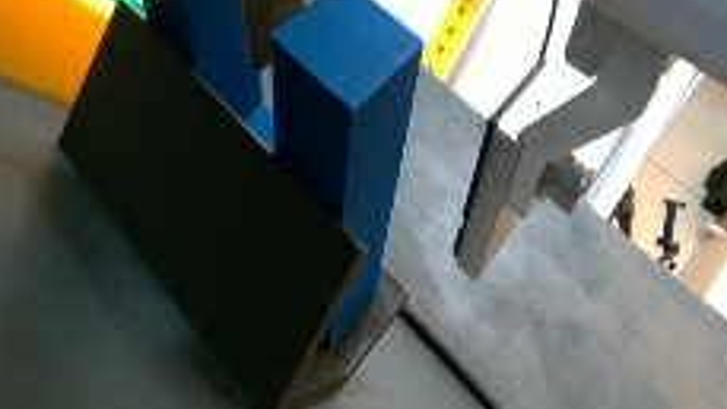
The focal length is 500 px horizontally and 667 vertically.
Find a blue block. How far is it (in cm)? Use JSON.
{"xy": [344, 71], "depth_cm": 12.7}
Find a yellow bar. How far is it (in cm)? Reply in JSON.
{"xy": [11, 14], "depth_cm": 18.9}
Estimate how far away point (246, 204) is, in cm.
15.5
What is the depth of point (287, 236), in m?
0.15
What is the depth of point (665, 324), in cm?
39.1
